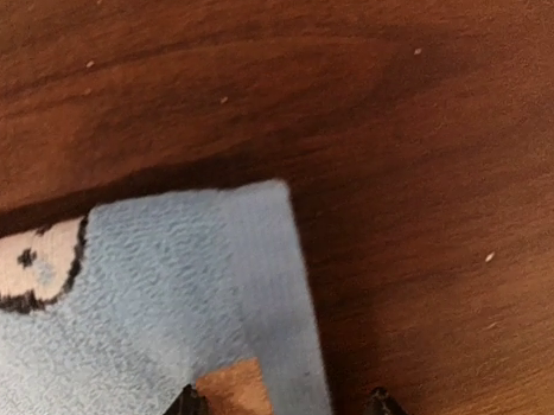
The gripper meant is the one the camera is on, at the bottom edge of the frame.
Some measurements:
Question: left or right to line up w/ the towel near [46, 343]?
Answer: left

